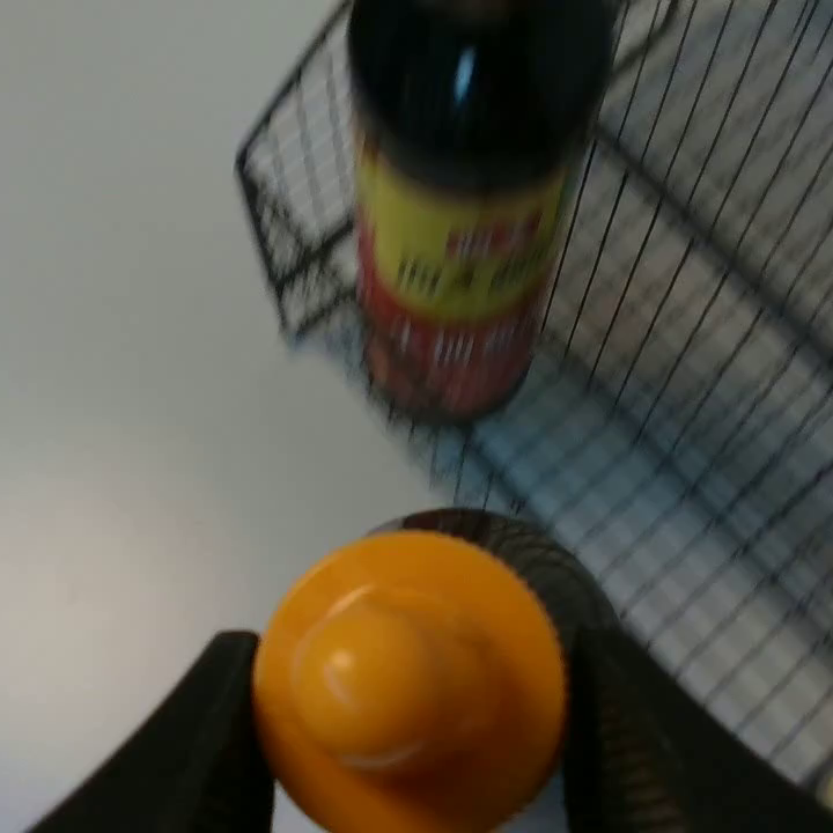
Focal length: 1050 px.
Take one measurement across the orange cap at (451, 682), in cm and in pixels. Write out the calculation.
Actual span ~ 3.0 cm
Edges: (253, 682), (565, 682)
Span in the image = 565 - 253 = 312 px
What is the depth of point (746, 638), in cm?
41.7
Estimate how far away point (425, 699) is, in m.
0.083
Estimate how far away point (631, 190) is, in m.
0.492
